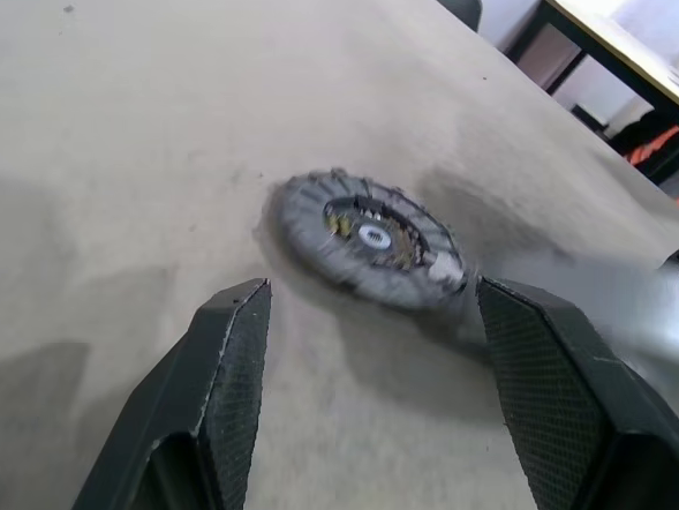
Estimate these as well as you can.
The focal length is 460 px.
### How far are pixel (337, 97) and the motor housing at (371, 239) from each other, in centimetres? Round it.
roughly 14 cm

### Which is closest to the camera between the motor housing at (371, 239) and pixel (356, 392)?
pixel (356, 392)

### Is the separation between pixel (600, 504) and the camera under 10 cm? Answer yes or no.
yes

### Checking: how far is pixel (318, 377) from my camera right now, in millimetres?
roughly 140 mm

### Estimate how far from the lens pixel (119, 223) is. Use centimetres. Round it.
roughly 14 cm

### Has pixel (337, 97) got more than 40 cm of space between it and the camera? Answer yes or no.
no

